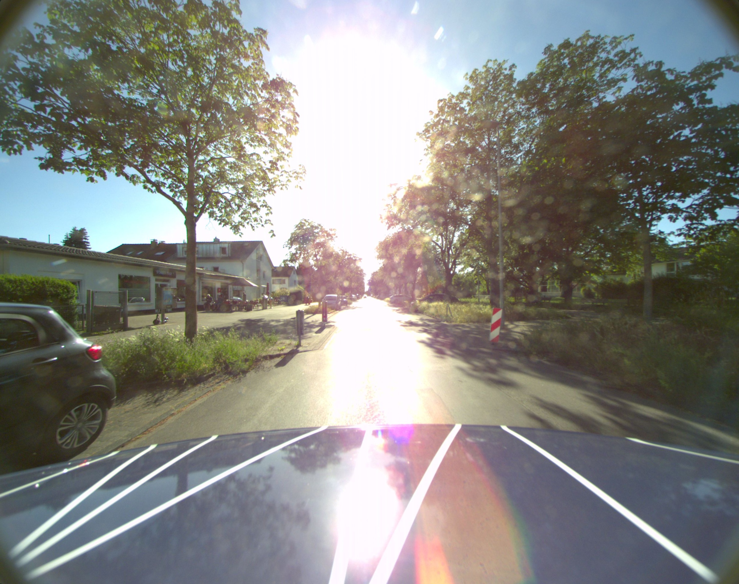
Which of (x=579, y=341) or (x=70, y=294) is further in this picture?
(x=70, y=294)

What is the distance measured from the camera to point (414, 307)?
74.8 feet

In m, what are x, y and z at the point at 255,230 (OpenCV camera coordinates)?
(-4.09, -2.28, 9.22)

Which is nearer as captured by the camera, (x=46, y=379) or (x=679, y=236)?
(x=46, y=379)

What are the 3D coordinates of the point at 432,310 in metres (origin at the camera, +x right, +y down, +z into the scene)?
(4.45, 1.16, 18.93)

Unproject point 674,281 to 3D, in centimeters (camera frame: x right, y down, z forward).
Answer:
(1622, -70, 1386)

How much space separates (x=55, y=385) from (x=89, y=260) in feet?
52.9

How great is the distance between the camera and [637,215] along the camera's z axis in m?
7.29

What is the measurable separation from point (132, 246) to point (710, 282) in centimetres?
6061

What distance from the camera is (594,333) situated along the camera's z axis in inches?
256

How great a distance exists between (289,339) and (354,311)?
15.1m

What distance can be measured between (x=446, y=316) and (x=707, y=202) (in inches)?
422

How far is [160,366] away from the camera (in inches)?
193

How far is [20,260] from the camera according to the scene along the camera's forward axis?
36.1 ft

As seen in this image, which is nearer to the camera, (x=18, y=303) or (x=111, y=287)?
(x=18, y=303)

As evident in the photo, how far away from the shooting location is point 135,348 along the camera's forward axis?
5370 mm

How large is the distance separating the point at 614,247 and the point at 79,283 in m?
35.9

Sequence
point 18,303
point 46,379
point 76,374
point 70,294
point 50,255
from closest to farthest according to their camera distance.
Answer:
point 46,379
point 76,374
point 18,303
point 70,294
point 50,255

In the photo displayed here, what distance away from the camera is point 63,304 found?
8459mm

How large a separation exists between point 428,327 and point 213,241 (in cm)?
3915

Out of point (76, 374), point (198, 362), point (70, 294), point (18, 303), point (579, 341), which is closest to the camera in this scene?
point (76, 374)

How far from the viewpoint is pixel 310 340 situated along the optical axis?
371 inches

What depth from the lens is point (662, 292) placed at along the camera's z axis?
14.1 metres
